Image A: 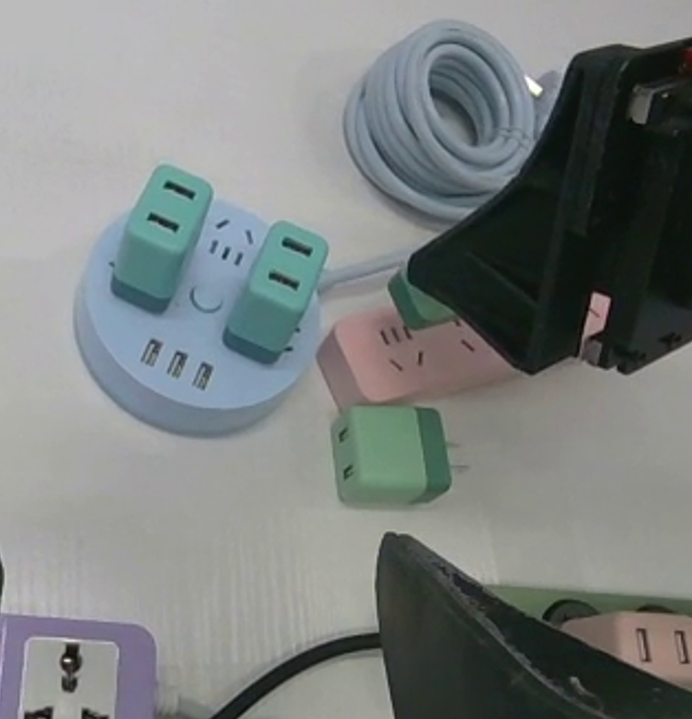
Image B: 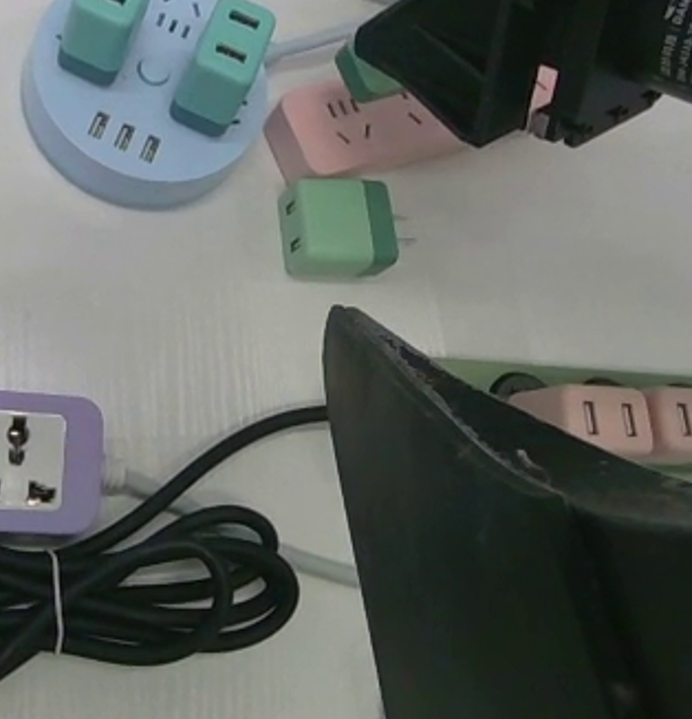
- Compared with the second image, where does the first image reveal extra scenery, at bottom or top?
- top
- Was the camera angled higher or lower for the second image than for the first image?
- lower
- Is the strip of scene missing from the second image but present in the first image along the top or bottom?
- top
